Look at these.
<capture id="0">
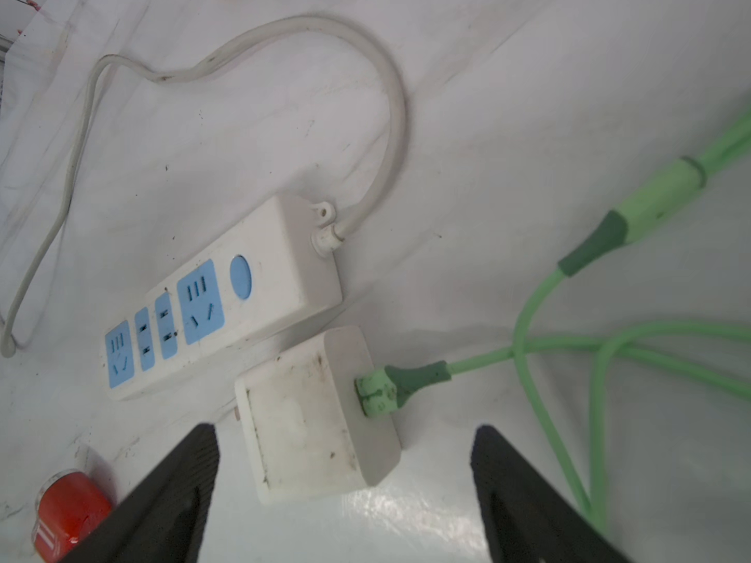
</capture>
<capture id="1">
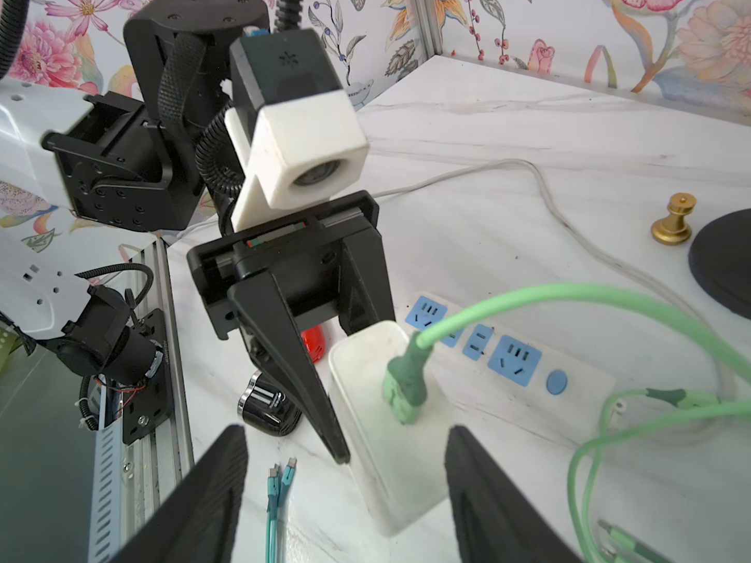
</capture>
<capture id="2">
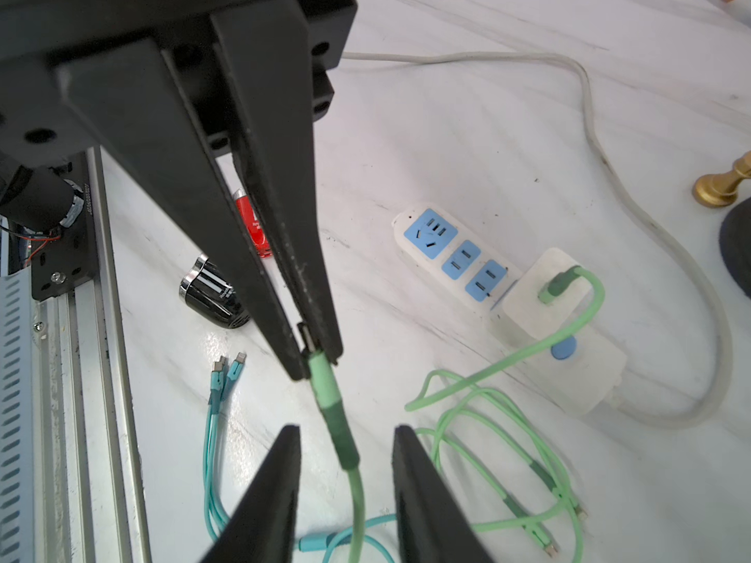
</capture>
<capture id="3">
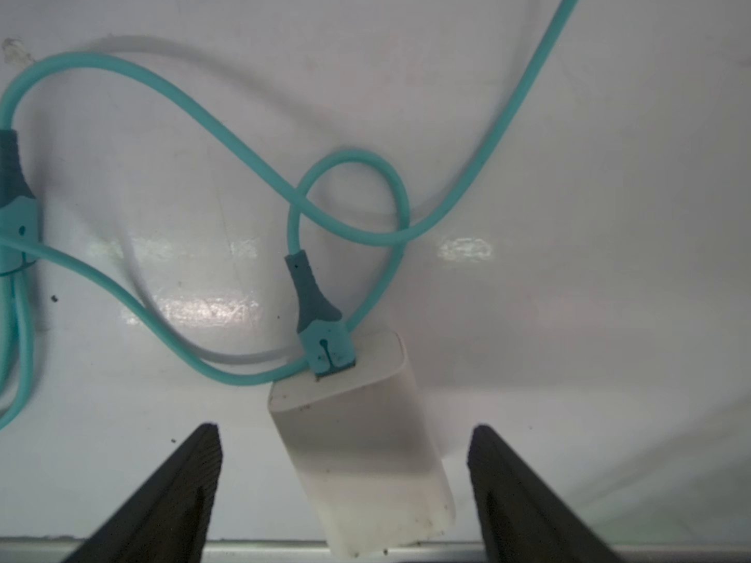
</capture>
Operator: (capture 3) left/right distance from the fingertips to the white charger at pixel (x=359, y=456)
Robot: Right by 4 mm
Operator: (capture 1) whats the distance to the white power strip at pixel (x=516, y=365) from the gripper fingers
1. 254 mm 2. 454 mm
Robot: 1
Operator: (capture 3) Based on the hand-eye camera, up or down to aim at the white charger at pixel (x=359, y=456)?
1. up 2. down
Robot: 2
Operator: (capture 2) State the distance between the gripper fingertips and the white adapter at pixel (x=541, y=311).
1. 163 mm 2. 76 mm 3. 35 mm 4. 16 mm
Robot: 1
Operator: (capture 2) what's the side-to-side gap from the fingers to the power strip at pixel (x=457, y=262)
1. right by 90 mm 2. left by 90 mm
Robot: 1
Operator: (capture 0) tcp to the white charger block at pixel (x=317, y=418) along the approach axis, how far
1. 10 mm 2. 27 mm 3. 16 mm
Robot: 2
